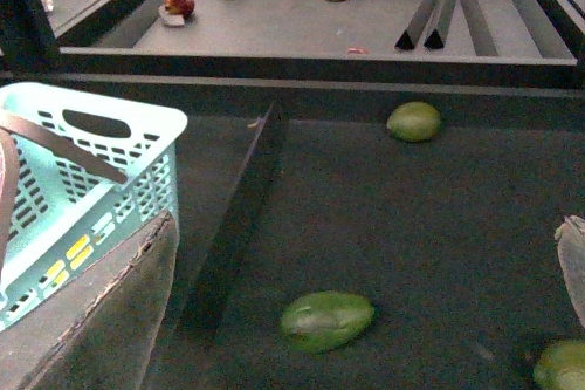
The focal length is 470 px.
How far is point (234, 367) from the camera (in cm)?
47.6
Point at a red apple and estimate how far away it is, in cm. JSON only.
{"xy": [179, 2], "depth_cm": 121.2}
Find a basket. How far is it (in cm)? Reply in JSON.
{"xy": [62, 238], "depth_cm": 37.4}
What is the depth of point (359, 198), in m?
0.688
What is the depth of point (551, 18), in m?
1.067
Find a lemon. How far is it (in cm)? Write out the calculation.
Location: (413, 121)
Edge pixels: (387, 121), (440, 121)
Span in the image = 440 - 387 = 53 px
Physical span: about 8.8 cm
Distance from the camera = focal length * physical span / span in the image = 470 * 8.8 / 53 = 78.0 cm
